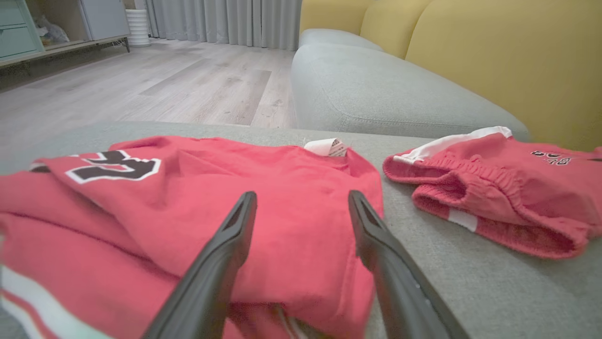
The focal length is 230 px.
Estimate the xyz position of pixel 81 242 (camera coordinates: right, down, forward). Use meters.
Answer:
(-0.099, 0.028, 0.099)

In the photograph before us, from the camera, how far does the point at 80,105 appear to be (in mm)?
1150

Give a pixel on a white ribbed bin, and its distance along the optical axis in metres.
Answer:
[138, 26], 2.310 metres

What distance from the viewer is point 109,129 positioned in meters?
0.276

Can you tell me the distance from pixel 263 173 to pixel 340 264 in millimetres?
104

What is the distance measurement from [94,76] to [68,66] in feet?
1.294

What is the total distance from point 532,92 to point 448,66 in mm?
440

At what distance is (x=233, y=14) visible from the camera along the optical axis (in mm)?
2901

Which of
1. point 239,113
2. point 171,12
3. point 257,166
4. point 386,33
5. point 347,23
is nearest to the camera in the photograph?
point 257,166

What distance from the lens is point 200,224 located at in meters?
0.114

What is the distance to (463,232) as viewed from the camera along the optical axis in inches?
6.81

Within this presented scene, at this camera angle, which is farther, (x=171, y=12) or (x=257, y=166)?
(x=171, y=12)

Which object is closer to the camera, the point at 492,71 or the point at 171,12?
the point at 492,71

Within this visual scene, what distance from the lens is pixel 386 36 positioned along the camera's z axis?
1642mm

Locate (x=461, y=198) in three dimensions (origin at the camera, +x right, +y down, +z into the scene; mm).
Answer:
(115, 13, 163)

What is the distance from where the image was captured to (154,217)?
0.344ft

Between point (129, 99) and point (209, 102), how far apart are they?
0.449m

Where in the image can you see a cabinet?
[18,23]

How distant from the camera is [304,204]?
14.5 centimetres
